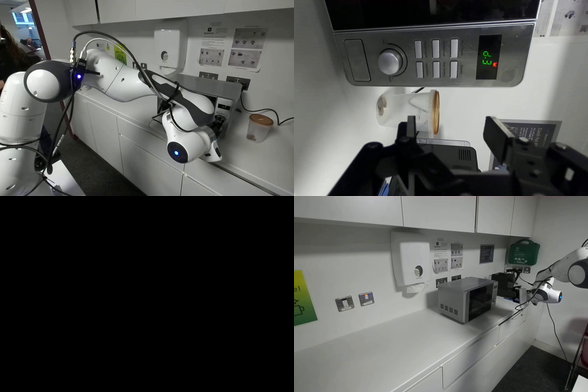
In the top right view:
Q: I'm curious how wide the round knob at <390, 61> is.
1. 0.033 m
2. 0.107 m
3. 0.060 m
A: 1
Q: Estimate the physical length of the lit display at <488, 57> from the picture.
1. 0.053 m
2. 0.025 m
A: 1
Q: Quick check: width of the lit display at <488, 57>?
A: 0.023 m.
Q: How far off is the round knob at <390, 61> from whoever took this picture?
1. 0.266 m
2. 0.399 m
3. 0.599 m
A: 1
